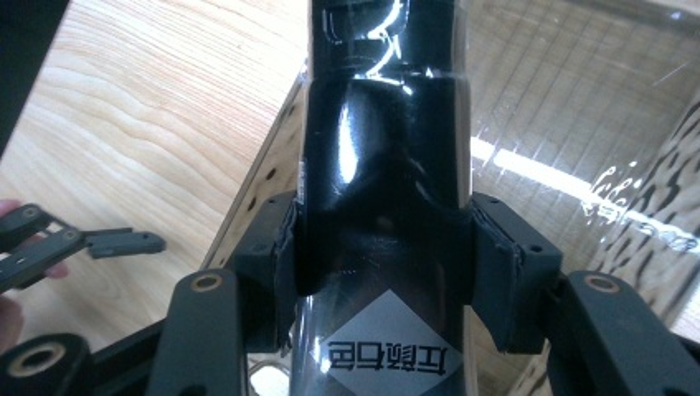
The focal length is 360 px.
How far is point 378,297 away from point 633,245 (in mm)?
163

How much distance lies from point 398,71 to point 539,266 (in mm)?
49

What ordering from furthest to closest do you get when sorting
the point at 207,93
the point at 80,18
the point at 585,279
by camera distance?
the point at 80,18
the point at 207,93
the point at 585,279

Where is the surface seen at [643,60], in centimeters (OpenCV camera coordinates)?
(14.5, -6.8, 17.6)

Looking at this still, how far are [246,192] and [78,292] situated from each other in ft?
0.75

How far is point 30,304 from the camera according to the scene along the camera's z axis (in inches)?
11.86

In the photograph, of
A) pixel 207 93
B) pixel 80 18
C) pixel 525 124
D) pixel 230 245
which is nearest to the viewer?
pixel 230 245

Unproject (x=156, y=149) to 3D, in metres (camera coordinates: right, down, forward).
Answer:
(-0.145, -0.036, 0.268)

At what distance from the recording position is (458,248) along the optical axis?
0.270ft

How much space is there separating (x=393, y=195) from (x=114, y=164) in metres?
0.28

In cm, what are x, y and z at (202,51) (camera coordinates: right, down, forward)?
(-10.7, -10.6, 25.9)

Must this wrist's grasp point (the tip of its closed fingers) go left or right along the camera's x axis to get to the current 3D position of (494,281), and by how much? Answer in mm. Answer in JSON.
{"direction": "right", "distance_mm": 23}

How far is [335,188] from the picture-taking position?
0.08 meters

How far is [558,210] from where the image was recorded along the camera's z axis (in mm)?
186

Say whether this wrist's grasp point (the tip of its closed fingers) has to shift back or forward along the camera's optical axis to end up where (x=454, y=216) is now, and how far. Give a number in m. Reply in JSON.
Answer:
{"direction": "back", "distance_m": 0.031}

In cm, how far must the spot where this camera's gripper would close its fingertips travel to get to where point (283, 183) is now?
8.5

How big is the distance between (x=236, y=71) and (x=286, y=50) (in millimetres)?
39

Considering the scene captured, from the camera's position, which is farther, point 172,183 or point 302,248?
point 172,183

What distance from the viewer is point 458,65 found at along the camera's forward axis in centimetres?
8.0

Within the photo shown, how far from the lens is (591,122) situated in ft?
0.60

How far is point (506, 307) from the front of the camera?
0.244 feet

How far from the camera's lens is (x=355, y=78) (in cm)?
7.9

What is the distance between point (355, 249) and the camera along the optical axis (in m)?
0.08

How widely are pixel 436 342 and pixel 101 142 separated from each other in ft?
1.02

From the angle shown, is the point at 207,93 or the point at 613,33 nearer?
the point at 613,33

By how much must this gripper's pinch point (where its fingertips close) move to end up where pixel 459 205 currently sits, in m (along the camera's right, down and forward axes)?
(0.016, -0.005, -0.031)

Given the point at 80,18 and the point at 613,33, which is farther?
the point at 80,18
